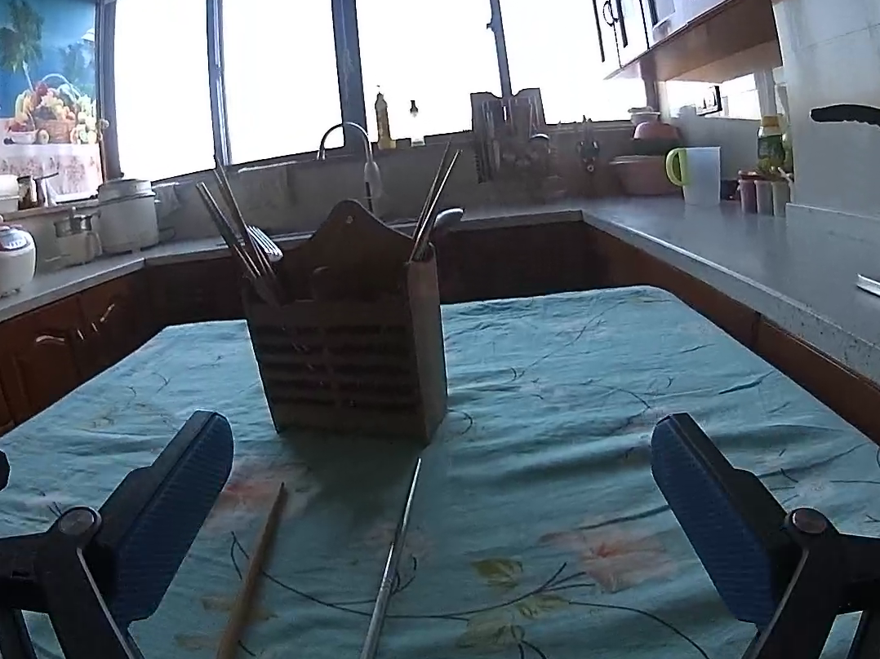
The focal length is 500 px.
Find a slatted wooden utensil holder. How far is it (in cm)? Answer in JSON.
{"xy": [348, 362], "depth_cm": 37.2}
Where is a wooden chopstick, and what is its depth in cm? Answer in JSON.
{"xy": [230, 634], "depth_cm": 18.0}
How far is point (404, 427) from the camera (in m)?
0.372
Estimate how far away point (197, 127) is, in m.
2.152
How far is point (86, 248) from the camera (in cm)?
160.5
